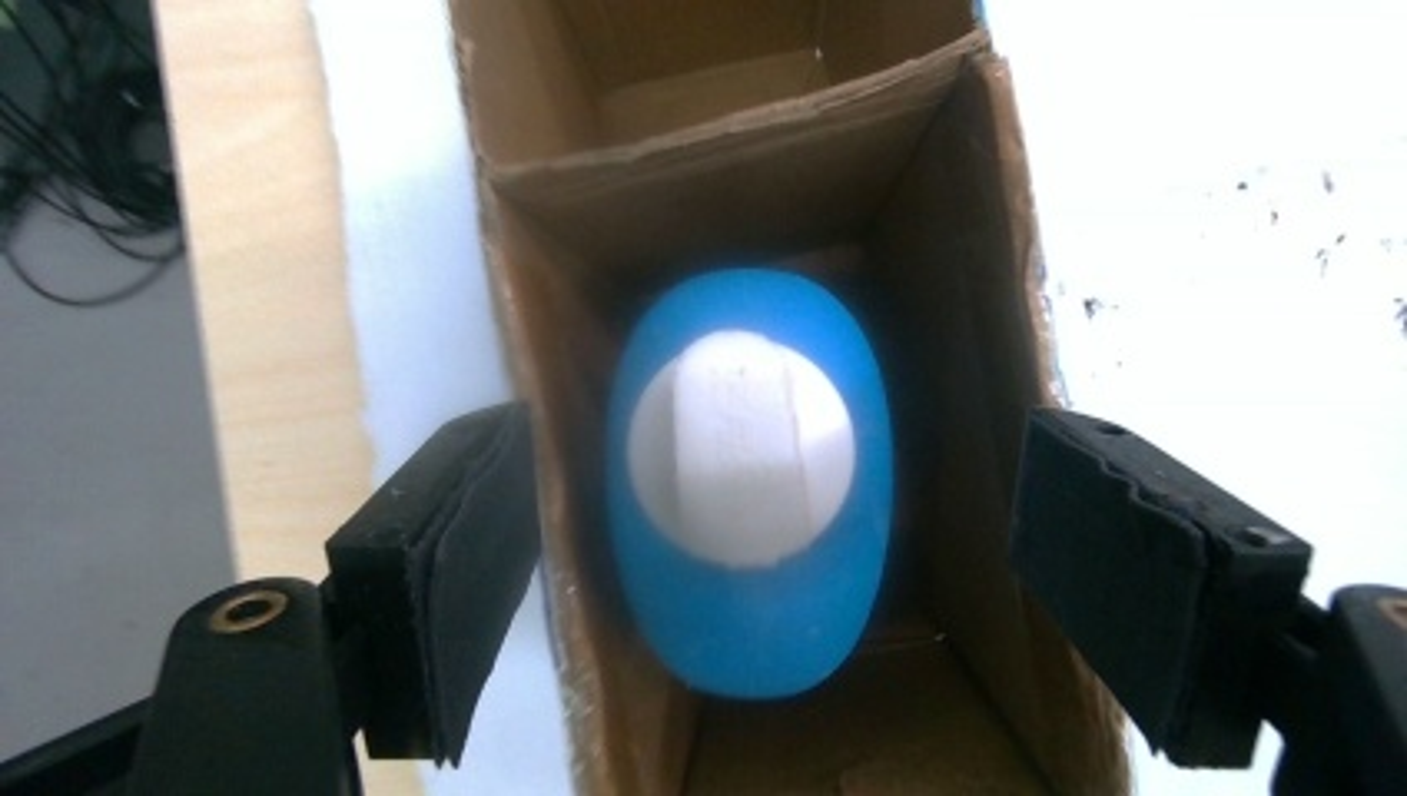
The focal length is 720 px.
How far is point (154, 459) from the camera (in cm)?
105.9
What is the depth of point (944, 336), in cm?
18.0
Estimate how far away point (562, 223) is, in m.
0.16
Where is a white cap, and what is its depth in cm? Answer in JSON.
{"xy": [754, 475], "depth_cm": 12.3}
